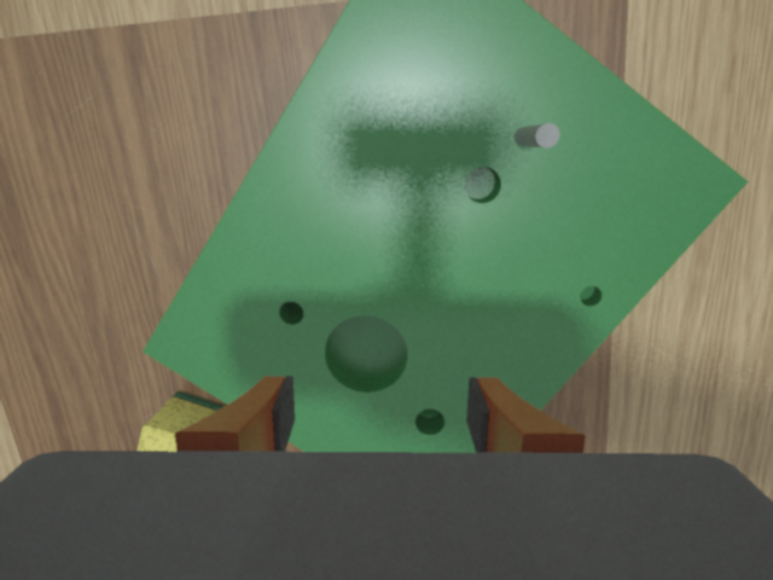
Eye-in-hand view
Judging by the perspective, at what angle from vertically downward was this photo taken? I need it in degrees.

17°

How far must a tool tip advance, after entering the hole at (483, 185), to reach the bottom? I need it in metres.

0.018 meters

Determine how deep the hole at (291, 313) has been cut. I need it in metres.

0.016 meters

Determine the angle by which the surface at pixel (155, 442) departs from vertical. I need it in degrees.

90°

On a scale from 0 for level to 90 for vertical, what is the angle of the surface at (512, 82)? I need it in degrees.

0°

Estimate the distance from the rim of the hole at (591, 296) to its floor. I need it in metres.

0.010 meters

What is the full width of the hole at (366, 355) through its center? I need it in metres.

0.039 meters

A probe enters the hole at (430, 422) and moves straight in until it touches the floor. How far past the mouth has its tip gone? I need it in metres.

0.016 meters

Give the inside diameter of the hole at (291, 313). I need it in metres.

0.011 meters

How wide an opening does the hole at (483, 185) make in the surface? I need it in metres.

0.015 meters

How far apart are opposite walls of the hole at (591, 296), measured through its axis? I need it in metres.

0.009 meters

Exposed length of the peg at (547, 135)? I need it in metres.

0.036 meters

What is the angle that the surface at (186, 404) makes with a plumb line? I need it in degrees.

2°

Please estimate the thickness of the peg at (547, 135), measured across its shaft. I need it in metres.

0.008 meters

